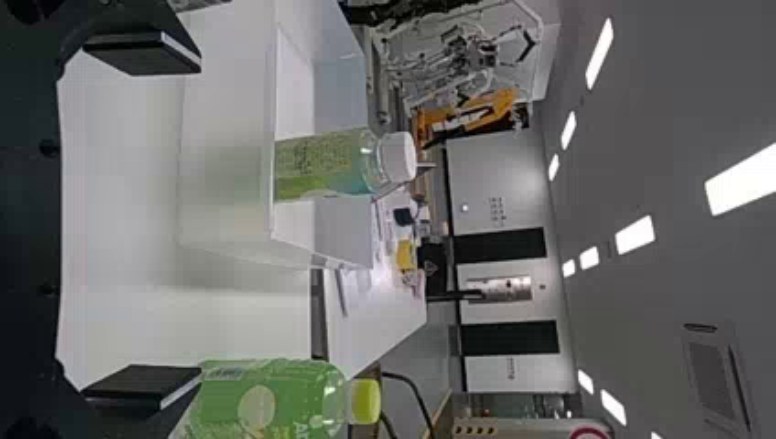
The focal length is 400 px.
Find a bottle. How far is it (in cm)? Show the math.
Position in the image: (343, 161)
Edges: (343, 131), (347, 192)
Size in the image = sqrt((347 - 343)**2 + (192 - 131)**2) = 61 px
True size ~ 4.8 cm
Distance from the camera = focal length * true size / size in the image = 400 * 4.8 / 61 = 31.5 cm
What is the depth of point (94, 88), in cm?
26.5
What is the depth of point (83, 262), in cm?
24.7
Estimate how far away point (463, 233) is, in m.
9.686
